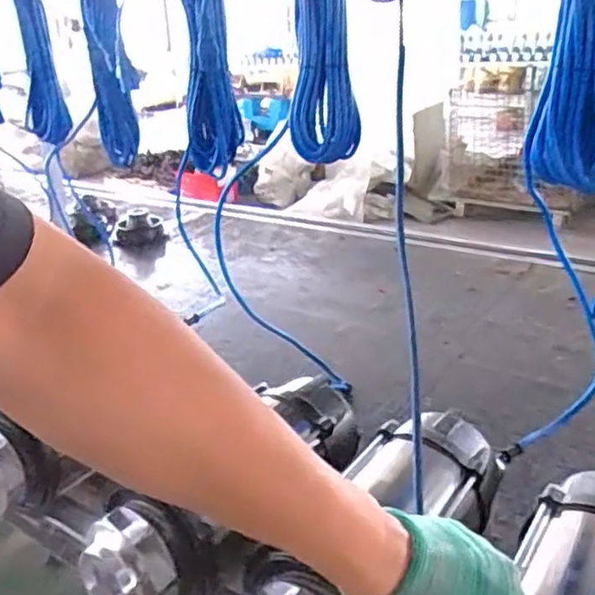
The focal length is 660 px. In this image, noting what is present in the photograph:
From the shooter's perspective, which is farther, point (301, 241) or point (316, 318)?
point (301, 241)

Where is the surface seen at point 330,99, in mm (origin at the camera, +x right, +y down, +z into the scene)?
(41, -247, 807)

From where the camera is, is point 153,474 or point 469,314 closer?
point 153,474

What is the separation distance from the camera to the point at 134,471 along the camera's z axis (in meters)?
0.37

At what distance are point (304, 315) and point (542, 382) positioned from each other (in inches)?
17.53

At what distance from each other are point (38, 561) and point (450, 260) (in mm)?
1274

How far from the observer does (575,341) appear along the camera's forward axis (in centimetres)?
105.1

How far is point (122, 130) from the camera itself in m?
1.06

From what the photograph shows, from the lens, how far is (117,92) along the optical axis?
0.97 metres

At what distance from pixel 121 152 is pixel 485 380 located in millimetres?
688

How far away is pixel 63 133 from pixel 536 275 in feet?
3.20

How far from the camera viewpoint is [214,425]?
35.9 centimetres

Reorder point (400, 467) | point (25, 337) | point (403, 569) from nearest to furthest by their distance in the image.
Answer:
point (25, 337), point (403, 569), point (400, 467)

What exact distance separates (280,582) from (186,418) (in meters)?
0.22

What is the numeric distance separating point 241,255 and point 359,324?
0.47 meters

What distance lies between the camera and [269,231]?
1.71 m

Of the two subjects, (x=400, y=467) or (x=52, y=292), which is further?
(x=400, y=467)

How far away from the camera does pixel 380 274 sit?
1359 millimetres

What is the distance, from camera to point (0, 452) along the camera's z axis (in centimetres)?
71.8

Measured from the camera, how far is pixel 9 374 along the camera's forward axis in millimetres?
340

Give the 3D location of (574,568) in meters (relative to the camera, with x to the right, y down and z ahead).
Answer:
(0.199, 0.193, 0.490)

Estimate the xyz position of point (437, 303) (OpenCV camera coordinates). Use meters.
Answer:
(0.267, 0.009, 1.257)

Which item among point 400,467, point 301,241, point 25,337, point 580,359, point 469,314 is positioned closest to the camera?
point 25,337
